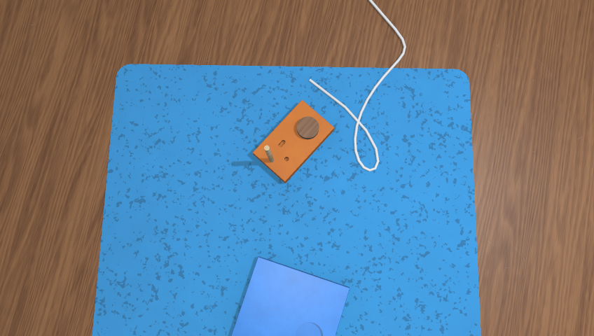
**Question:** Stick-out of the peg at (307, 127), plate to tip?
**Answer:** 0.8 centimetres

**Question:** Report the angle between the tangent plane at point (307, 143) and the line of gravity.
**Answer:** 90°

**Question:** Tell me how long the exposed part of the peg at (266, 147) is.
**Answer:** 6.6 centimetres

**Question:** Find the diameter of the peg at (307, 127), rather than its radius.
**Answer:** 2.4 centimetres

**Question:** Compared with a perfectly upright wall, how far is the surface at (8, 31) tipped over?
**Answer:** 90°

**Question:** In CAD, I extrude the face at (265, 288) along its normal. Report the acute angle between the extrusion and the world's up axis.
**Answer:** 0°

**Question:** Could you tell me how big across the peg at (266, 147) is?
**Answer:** 0.5 centimetres

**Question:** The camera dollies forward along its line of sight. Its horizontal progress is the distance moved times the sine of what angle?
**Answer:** 9°

